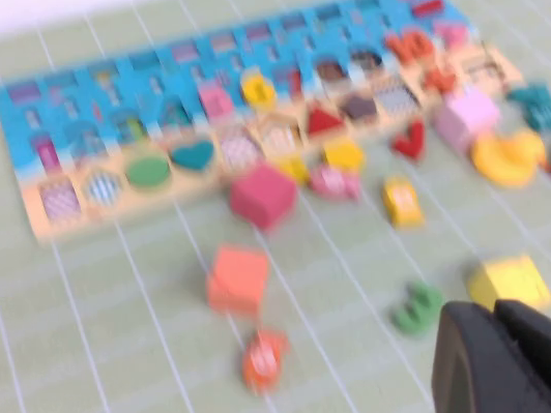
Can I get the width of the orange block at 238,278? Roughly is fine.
4 centimetres
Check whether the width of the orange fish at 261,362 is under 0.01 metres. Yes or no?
no
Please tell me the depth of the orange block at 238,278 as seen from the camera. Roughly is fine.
41 centimetres
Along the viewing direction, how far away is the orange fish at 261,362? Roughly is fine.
41 centimetres
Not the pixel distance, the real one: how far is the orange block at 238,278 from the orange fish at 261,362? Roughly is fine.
6 centimetres
